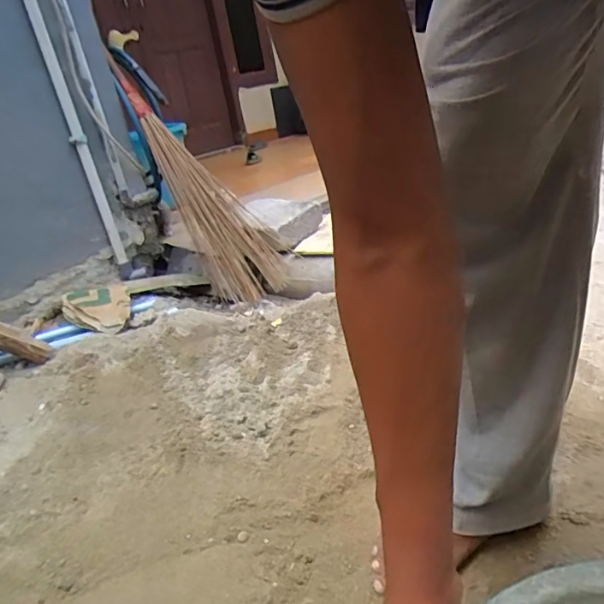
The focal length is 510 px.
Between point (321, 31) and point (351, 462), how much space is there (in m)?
0.664

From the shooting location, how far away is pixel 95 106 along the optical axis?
126.0 centimetres

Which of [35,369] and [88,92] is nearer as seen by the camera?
[35,369]

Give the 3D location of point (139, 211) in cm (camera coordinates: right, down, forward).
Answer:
(-44.7, -24.7, 139.6)

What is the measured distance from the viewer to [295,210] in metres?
1.420

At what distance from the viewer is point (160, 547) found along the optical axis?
26.27 inches

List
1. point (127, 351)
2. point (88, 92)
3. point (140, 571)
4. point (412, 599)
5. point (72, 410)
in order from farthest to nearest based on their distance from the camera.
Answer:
1. point (88, 92)
2. point (127, 351)
3. point (72, 410)
4. point (140, 571)
5. point (412, 599)

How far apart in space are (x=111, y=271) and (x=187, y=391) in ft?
1.716

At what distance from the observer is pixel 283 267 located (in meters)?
1.361

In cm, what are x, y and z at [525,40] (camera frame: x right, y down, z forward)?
(17.0, -19.8, 38.6)

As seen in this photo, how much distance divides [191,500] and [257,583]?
170mm

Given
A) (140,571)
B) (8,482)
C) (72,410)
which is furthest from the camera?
(72,410)

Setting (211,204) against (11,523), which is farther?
(211,204)

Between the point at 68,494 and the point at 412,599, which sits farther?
the point at 68,494

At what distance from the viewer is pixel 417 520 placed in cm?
36.7

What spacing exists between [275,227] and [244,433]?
673 millimetres

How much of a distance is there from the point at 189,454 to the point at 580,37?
742 mm

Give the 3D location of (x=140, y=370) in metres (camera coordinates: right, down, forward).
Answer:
(-0.335, 0.141, 1.059)

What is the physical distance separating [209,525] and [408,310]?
0.508 metres

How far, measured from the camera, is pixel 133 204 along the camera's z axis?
138.0 centimetres

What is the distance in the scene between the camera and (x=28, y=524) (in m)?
0.716

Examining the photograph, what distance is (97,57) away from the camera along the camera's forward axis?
4.113 feet

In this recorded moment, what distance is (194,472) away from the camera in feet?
2.598
